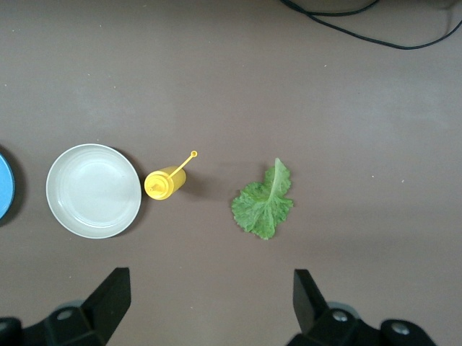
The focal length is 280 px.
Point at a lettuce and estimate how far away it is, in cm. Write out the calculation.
Pixel: (263, 202)
Edges: (241, 228), (290, 179)
Size in the image = √((290 − 241)² + (228 − 179)²) = 69 px
Real size ≈ 14.4 cm
Distance from the camera = focal length × real size ÷ size in the image = 280 × 14.4 ÷ 69 = 58.4 cm
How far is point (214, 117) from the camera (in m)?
0.576
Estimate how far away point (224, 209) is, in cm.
59.6
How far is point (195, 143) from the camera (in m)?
0.582
